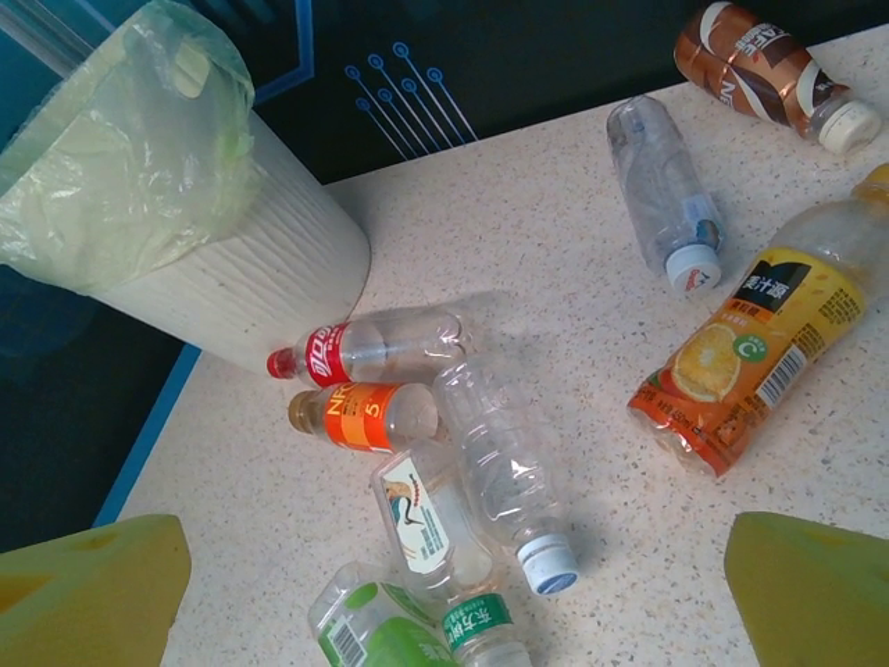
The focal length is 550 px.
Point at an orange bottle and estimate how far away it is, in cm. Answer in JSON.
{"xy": [364, 413], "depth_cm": 41.8}
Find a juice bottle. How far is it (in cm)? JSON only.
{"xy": [738, 361], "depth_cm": 28.5}
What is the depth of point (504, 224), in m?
0.53
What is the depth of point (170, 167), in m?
0.41
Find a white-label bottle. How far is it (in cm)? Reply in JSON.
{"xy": [424, 523], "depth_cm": 34.3}
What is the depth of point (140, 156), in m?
0.39
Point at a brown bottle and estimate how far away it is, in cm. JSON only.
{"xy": [756, 63], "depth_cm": 38.8}
